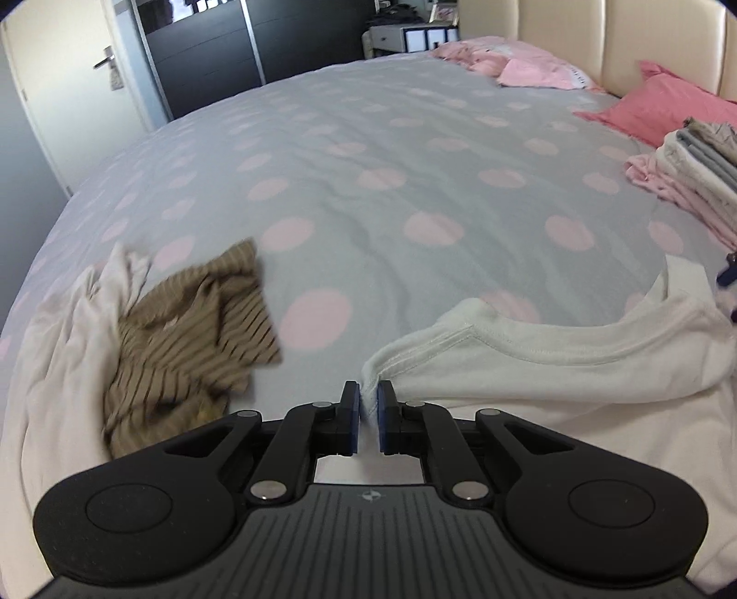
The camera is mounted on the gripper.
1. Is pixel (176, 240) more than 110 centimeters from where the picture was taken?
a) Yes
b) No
b
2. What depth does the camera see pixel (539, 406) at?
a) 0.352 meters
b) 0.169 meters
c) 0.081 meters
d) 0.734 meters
b
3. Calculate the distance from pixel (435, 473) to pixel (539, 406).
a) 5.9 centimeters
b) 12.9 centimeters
b
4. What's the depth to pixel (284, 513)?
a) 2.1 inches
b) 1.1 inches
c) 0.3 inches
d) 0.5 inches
a
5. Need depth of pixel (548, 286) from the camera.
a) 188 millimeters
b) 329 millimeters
b
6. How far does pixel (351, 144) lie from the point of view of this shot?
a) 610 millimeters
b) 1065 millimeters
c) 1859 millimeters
a
